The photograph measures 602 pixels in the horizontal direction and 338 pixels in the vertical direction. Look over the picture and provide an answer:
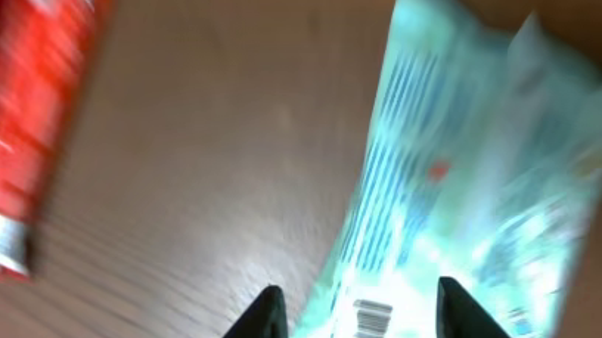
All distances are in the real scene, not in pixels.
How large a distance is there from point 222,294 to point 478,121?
0.118 m

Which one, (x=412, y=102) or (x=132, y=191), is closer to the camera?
(x=412, y=102)

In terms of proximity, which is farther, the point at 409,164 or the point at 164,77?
the point at 164,77

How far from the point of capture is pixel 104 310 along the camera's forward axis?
0.209 m

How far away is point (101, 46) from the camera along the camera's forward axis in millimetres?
196

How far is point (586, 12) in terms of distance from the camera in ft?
0.484

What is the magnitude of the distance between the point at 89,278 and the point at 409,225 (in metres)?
0.134

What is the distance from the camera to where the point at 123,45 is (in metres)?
0.194

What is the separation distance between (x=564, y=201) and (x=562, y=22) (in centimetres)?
6.0

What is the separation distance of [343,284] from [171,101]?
0.315 feet

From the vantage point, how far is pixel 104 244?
20.6 centimetres

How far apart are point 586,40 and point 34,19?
0.201m

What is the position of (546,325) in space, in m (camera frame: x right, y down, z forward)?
(0.086, 0.055, 0.161)

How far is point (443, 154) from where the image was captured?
16.3 cm

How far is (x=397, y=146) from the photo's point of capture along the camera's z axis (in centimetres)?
16.8

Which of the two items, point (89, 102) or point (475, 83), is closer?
point (475, 83)

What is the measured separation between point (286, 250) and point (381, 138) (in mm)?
56

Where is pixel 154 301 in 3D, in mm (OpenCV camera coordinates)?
(-58, 53, 202)

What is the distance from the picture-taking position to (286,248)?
7.27 inches

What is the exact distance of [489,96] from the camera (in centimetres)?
15.8

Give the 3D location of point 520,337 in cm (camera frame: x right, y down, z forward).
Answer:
(7.7, 5.9, 16.3)
